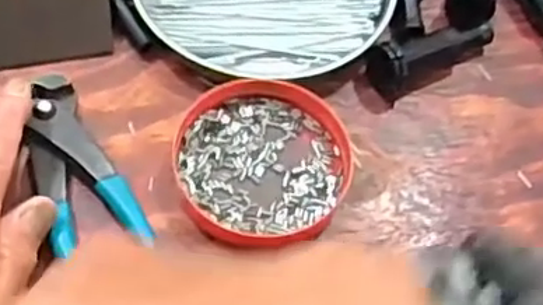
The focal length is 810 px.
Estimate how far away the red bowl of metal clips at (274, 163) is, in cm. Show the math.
Endpoints: (173, 163), (353, 163)
Actual size ≈ 8.3 cm
Size in pixels = 353 - 173 = 180 px
Distance from the camera = focal length · actual size / size in pixels = 810 · 8.3 / 180 = 37.4 cm
